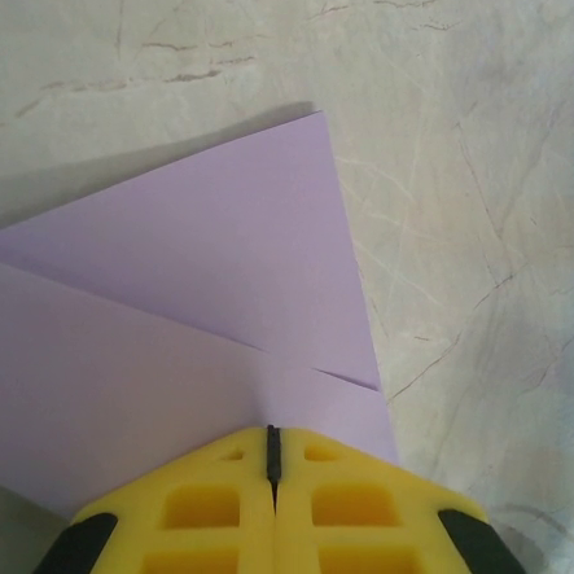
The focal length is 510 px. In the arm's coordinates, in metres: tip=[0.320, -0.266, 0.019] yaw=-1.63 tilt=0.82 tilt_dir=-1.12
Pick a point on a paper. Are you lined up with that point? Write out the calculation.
Paper: at (57, 389)
Where the gripper would land if lowered vertically: (261, 451)
Error right in the picture ~ -0.036 m
Error up in the picture ~ 0.021 m
Picture right, in the arm's axes = (cos(yaw), sin(yaw)) = (cos(-1.63), sin(-1.63)) = (-0.059, -0.998)
Picture up, in the arm's axes = (-sin(yaw), cos(yaw)) = (0.998, -0.059)
Move = error right * picture right + error up * picture up = -0.036 * (-0.059, -0.998) + 0.021 * (0.998, -0.059) = (0.023, 0.035) m
Goal = tip + move = (0.320, -0.266) + (0.023, 0.035) = (0.343, -0.231) m
Distance to move = sqrt(0.023**2 + 0.035**2) = 0.042 m
Lined up (within 0.02 m)? 0.042 >= 0.02, so no
